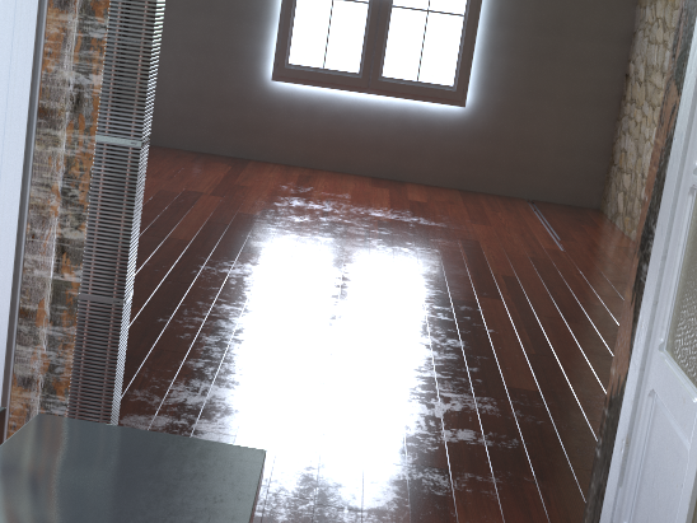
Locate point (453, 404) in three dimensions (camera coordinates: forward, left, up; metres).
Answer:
(4.43, -0.40, -0.54)

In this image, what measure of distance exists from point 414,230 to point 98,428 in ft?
17.9

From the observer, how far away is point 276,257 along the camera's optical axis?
20.4 feet

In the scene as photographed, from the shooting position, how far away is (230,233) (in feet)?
21.8

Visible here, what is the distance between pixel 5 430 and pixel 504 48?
271 inches

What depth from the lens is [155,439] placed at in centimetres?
209

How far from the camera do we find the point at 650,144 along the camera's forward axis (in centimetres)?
803

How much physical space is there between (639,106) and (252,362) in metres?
4.98

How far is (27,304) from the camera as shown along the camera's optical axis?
9.14 ft

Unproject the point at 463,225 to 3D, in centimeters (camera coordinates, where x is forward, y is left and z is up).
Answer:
(786, -79, 25)

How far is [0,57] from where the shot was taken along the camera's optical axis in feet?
8.65

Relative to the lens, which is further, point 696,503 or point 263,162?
point 263,162

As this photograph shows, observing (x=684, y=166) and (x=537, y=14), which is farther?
(x=537, y=14)

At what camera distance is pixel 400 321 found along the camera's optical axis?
212 inches

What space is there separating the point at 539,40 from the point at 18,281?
22.7 ft

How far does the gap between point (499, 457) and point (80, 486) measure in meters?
2.35

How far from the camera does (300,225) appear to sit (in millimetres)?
7107

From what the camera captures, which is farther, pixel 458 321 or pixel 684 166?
pixel 458 321

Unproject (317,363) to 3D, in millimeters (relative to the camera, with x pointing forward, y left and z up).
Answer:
(4644, 130, -412)

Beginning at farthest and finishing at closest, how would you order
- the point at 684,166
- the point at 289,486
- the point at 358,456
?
the point at 358,456, the point at 289,486, the point at 684,166

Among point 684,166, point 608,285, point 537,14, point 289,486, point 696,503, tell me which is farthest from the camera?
point 537,14

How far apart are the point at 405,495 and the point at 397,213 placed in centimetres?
451

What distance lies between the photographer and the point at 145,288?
17.4ft
